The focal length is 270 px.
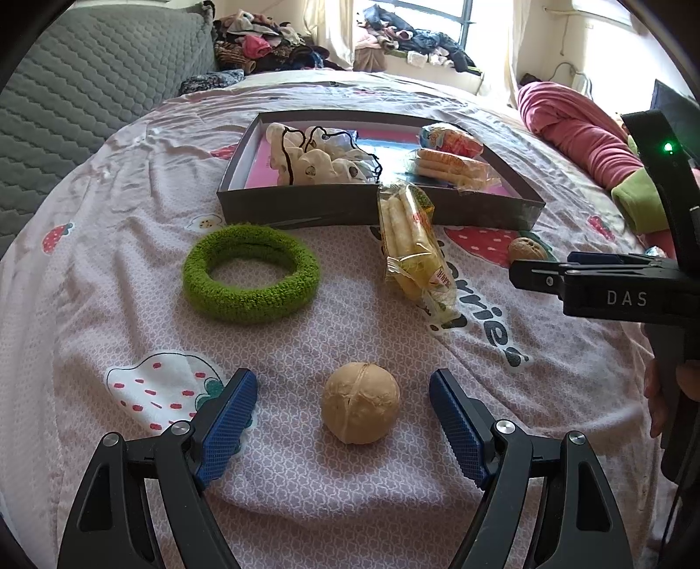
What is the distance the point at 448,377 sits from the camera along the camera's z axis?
4.10 inches

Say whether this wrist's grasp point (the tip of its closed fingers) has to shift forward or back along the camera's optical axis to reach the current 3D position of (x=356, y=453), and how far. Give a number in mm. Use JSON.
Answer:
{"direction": "back", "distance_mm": 32}

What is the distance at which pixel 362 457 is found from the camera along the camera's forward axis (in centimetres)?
9.7

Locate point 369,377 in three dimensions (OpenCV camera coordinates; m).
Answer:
(0.009, 0.030, 0.102)

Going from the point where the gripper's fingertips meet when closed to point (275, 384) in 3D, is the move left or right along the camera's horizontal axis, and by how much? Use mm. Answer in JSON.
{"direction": "left", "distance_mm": 32}

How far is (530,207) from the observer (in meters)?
0.206

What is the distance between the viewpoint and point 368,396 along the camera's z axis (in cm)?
9.6

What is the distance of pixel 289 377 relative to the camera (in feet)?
0.391

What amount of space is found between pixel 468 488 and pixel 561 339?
0.380 feet

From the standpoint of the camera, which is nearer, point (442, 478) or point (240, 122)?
point (442, 478)

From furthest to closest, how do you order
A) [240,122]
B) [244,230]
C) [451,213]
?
[240,122] → [451,213] → [244,230]

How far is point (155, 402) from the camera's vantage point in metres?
0.095

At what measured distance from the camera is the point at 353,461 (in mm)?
96

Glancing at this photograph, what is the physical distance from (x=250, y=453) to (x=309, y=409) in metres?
0.033

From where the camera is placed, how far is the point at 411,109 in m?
0.422

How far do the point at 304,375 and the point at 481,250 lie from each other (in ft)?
0.537

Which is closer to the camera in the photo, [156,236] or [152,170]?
[156,236]

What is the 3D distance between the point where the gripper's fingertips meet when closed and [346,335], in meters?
0.018

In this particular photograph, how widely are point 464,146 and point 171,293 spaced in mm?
307

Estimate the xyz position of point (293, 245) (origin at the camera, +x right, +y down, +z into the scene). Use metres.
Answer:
(-0.031, -0.033, 0.157)

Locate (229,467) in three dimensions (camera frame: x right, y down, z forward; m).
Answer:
(-0.047, 0.068, 0.087)

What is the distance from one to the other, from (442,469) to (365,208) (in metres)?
0.174

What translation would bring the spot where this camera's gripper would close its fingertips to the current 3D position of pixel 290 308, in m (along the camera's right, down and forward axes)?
(-0.028, -0.030, 0.005)

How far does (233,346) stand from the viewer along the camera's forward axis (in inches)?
4.94

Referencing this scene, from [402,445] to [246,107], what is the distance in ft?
1.779

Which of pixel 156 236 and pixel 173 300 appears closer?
pixel 173 300

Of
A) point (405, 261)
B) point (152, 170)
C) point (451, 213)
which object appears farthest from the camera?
point (152, 170)
